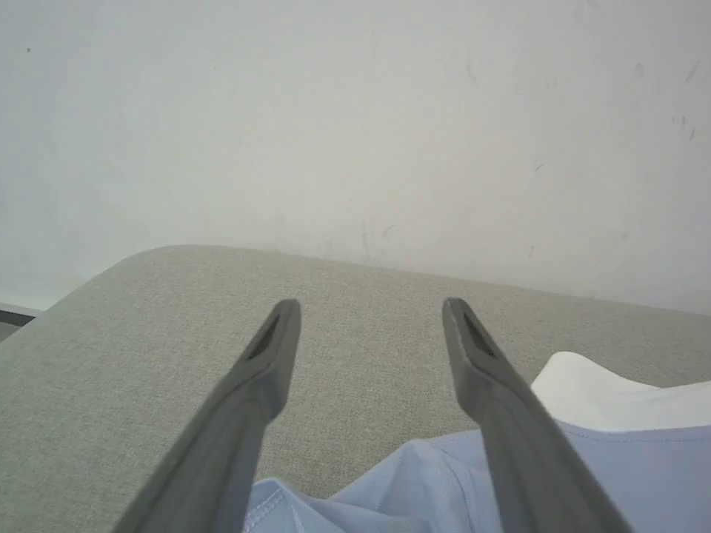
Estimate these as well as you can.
Operator: Is the spot at pixel 37,375 farther from the camera than the spot at pixel 170,317, or is it the other way around?
Robot: spot at pixel 170,317
Operator: Give the depth of the spot at pixel 675,263 relative to the camera. Give it in centimetres. Number only.
Robot: 51.3
Operator: The spot at pixel 501,74 nearer to the lens than the spot at pixel 276,172?
Robot: yes
